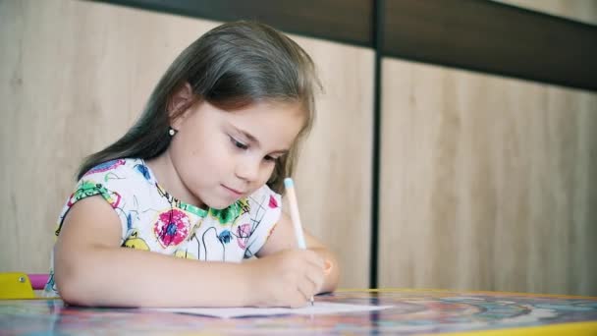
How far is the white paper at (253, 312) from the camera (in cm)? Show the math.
Opposite edges: (154, 309), (390, 306)
Actual span ≈ 23.4 cm
Span in the image = √((390 − 154)² + (309 − 306)²) = 236 px
Focal length ≈ 680 px
Depth = focal length × actual span / span in the image = 680 × 23.4 / 236 = 67.4 cm
